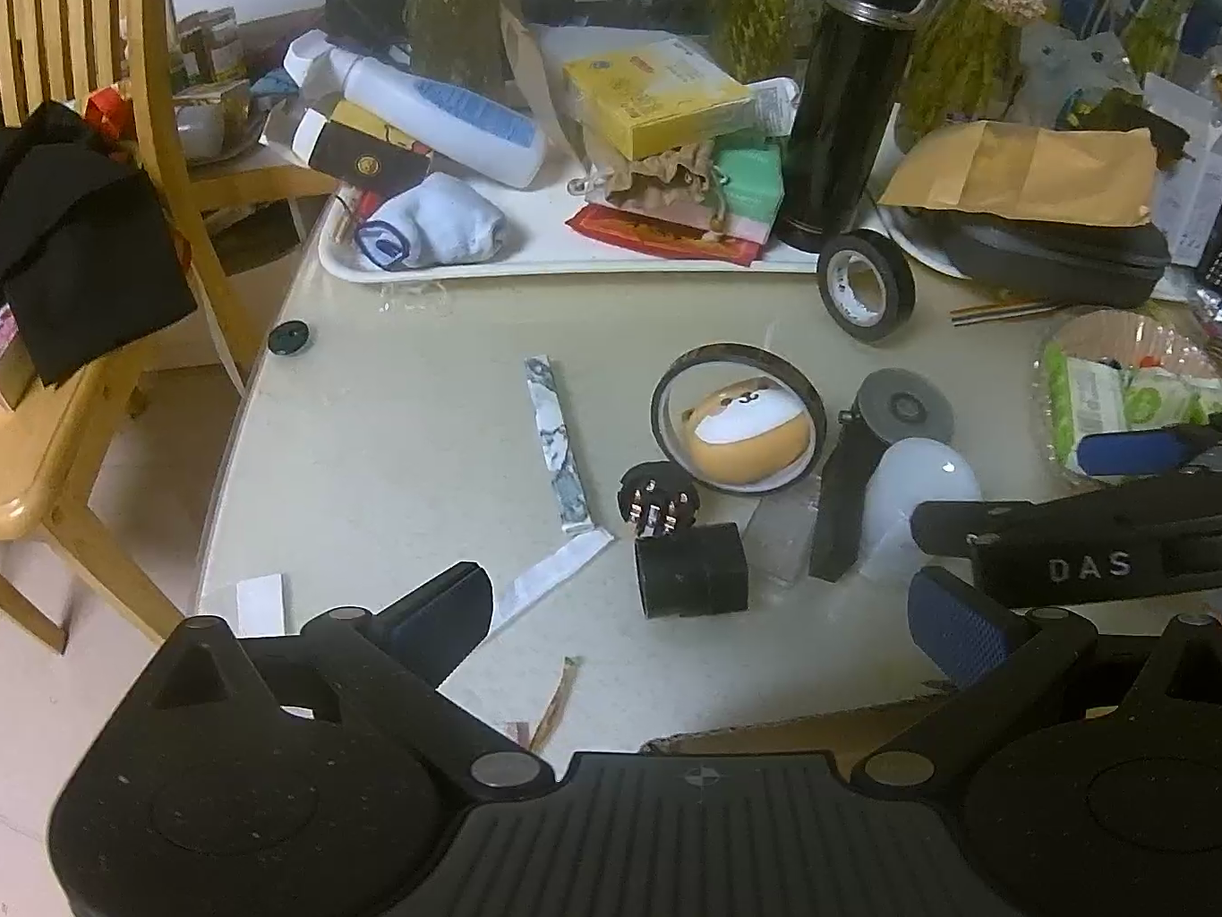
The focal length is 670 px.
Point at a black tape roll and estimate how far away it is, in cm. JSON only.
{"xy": [848, 252], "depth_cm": 41.3}
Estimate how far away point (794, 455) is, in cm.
33.4
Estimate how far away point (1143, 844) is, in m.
0.042
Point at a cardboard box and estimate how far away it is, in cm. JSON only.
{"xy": [659, 95], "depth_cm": 41.0}
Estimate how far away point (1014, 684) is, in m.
0.074
